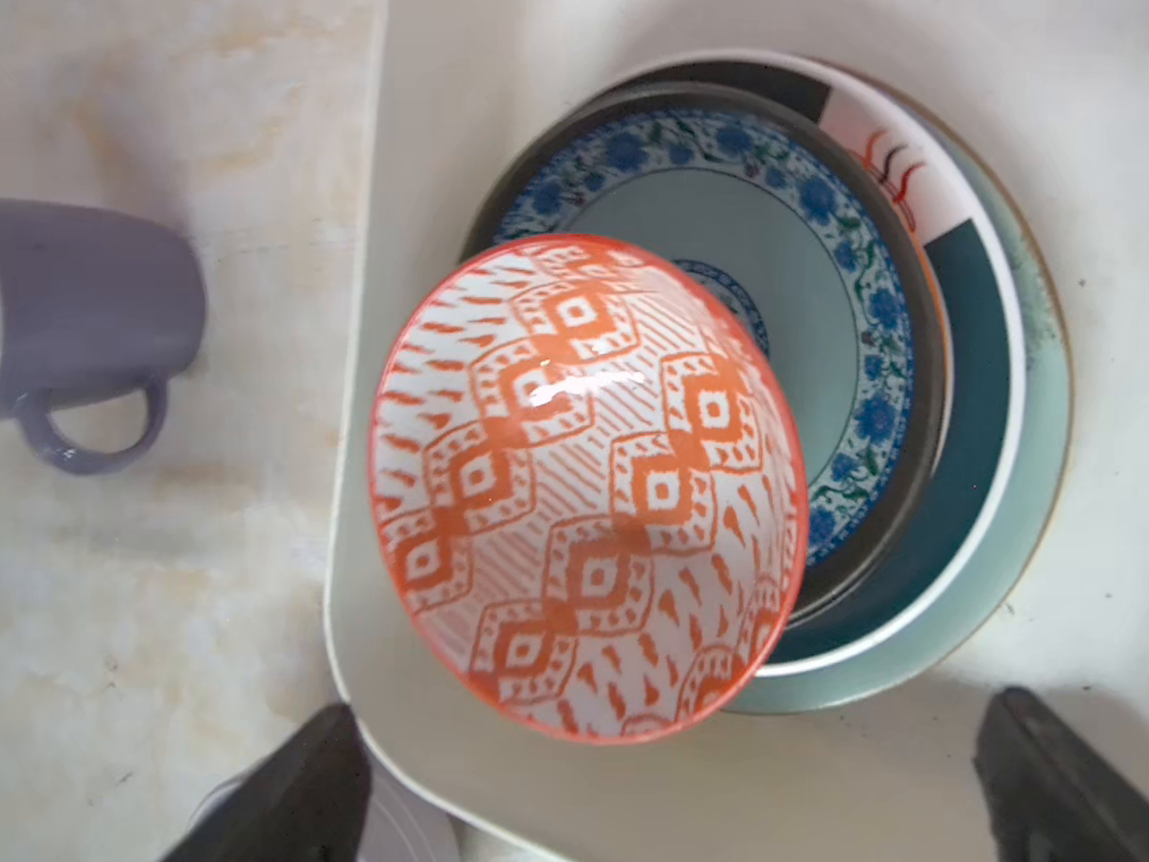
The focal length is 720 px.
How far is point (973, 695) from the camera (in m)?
0.24
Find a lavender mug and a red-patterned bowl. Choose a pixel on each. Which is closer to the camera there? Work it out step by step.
Lavender mug: pixel (34, 302), depth ~ 28.3 cm
Red-patterned bowl: pixel (585, 458), depth ~ 22.4 cm
Depths: 22.4 < 28.3
Closer to the camera: red-patterned bowl
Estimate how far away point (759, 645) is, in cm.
16.5
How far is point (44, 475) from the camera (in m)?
0.41
